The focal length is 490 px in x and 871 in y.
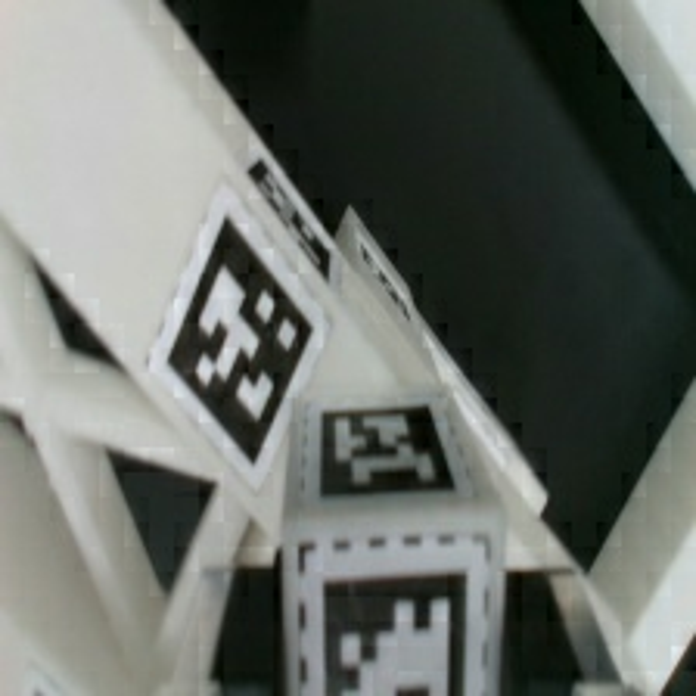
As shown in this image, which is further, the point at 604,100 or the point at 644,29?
the point at 604,100

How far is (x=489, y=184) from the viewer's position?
18.8cm

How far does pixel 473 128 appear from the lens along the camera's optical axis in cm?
18.4

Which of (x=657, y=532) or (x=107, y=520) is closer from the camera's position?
(x=107, y=520)

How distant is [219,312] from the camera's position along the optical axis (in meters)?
0.10

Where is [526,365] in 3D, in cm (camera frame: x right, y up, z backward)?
(7.1, -0.5, -20.0)

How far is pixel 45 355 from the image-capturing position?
0.11m

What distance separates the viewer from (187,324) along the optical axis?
0.321 feet

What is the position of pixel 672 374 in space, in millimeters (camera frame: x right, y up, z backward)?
(132, -7, -203)

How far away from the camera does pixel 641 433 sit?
0.21 meters

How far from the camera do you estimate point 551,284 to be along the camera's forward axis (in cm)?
19.5

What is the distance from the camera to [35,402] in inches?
4.29

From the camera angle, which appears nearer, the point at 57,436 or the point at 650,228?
the point at 57,436

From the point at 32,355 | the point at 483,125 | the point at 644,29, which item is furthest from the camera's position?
the point at 483,125

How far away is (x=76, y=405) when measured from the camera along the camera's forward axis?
0.11 metres

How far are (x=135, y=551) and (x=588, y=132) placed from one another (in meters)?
0.17

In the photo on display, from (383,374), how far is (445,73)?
4.19 inches

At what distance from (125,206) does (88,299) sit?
0.01 m

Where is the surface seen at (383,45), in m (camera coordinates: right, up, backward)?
(0.011, 0.061, -0.178)

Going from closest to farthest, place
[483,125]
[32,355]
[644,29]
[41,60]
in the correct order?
[41,60], [32,355], [644,29], [483,125]

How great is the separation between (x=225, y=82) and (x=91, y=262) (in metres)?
0.09
